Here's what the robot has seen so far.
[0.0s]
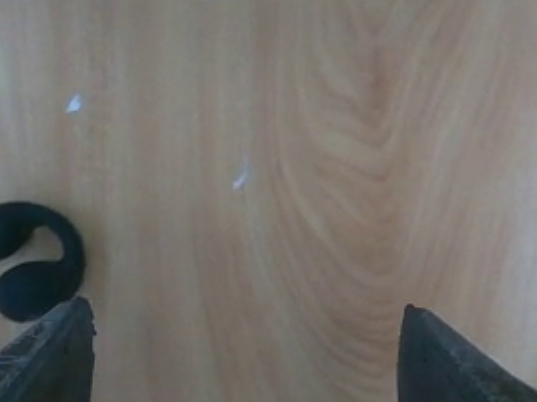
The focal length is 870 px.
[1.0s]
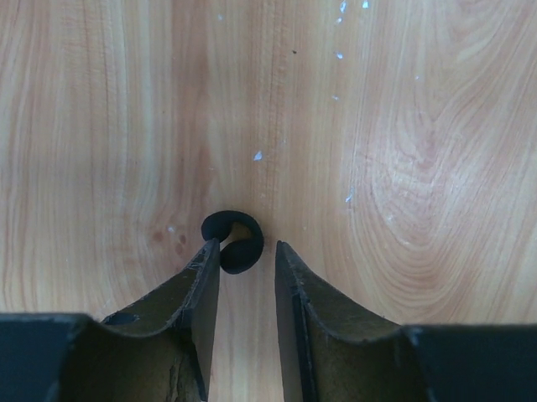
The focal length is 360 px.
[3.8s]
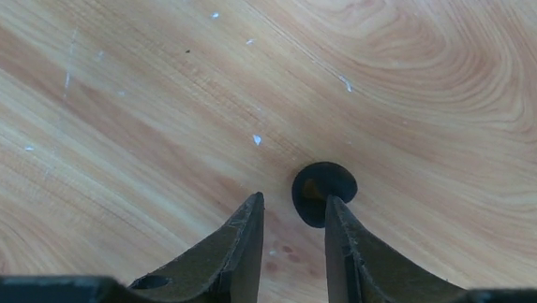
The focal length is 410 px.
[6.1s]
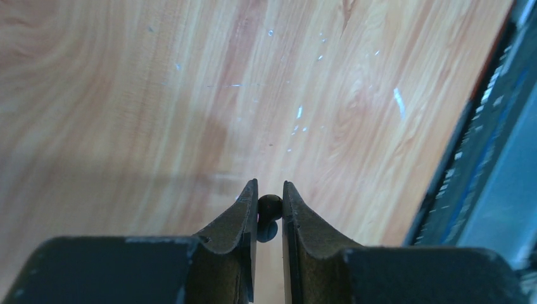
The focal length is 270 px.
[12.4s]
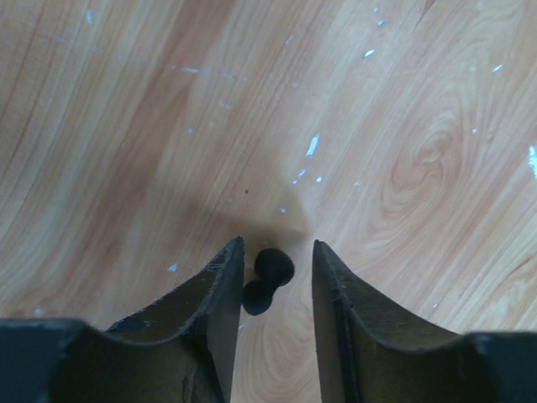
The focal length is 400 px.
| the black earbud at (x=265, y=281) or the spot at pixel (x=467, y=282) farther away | the spot at pixel (x=467, y=282) |
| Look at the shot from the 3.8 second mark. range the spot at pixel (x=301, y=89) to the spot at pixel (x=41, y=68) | 9.5 cm |
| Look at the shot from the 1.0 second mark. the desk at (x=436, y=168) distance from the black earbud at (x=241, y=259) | 8.4 cm |
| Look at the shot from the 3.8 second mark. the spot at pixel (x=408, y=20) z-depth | 14.0 cm |
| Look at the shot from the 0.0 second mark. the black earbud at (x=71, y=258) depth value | 19.1 cm |
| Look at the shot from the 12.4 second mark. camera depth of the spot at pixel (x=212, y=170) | 14.4 cm |
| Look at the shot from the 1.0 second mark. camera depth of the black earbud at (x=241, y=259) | 15.2 cm |
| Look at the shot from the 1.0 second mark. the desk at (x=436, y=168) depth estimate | 14.1 cm |
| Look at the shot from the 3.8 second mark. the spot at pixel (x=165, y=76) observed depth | 15.1 cm |
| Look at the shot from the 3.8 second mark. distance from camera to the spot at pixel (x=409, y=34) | 14.2 cm |
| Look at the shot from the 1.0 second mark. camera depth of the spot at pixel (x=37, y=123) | 15.0 cm |
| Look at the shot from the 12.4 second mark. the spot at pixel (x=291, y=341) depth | 17.6 cm |
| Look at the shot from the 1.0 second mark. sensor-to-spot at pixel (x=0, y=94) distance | 14.8 cm |
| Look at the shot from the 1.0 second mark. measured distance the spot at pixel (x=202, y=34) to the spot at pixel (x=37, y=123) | 8.2 cm |
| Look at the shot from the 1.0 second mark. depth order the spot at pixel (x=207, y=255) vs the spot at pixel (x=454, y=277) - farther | the spot at pixel (x=454, y=277) |
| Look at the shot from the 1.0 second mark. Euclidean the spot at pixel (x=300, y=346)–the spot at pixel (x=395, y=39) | 11.0 cm |
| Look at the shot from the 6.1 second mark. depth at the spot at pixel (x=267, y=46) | 15.9 cm |
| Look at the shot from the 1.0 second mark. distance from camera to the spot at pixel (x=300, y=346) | 7.1 cm |
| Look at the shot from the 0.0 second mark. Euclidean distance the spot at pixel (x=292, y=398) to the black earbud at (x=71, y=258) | 5.8 cm |
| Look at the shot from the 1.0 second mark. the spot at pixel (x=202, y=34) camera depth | 13.4 cm |
